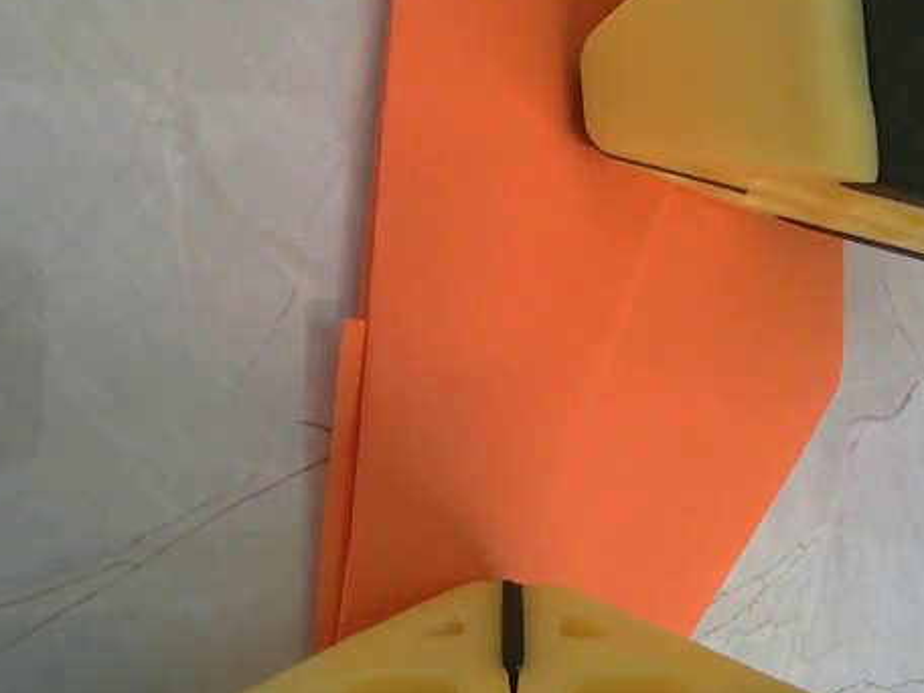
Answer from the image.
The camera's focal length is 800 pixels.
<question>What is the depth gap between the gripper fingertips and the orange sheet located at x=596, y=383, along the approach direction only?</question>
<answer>0.026 m</answer>
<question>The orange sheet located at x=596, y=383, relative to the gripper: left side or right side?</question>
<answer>right</answer>
